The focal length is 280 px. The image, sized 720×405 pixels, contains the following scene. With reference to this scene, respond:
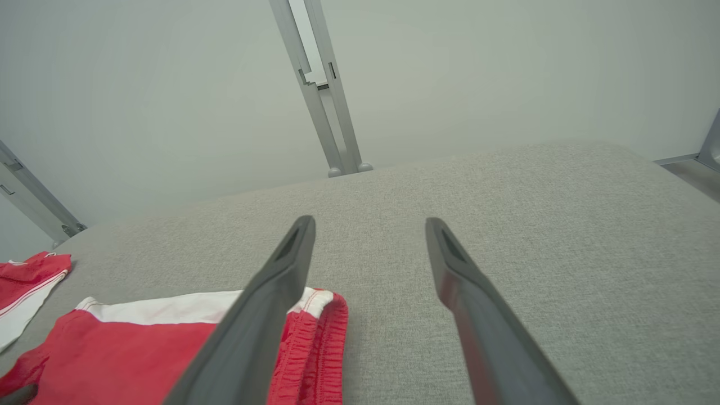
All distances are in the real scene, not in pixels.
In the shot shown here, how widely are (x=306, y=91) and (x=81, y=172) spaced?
2.581ft

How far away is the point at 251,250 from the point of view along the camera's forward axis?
34.1cm

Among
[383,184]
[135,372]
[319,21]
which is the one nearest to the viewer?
[135,372]

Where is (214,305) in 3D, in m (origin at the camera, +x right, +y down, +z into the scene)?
(-0.138, 0.100, 0.260)

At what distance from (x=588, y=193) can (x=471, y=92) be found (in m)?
0.425

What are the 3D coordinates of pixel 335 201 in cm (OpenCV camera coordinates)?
(-3.4, 0.1, 39.4)

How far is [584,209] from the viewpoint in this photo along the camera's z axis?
11.07 inches

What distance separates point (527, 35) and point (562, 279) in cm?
57.6

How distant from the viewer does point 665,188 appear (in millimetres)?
289

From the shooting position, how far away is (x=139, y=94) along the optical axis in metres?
0.686

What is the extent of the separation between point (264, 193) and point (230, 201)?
66 millimetres

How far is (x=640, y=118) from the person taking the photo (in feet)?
2.177

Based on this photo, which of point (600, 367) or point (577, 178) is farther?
point (577, 178)

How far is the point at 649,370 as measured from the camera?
163 millimetres

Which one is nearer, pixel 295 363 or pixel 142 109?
pixel 295 363

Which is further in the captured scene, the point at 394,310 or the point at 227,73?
the point at 227,73

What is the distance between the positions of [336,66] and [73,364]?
0.638 metres

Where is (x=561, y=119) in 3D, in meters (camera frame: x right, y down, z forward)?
(0.502, -0.201, 0.673)

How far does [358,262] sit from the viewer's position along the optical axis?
0.937ft

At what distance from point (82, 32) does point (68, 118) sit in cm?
26.5

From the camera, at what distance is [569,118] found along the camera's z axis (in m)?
0.673

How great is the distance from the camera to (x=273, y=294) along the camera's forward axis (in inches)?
2.86

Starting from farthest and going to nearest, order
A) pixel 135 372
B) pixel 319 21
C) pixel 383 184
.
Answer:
pixel 319 21 → pixel 383 184 → pixel 135 372
